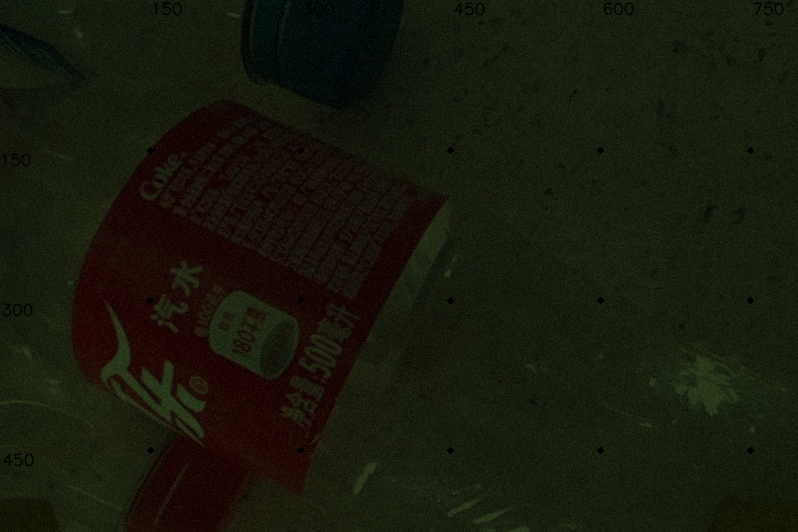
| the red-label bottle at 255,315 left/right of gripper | Left |
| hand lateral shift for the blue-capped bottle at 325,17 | Left by 0.4 in |
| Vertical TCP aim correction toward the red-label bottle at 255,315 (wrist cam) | Up |
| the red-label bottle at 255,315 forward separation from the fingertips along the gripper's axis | 0.6 in |
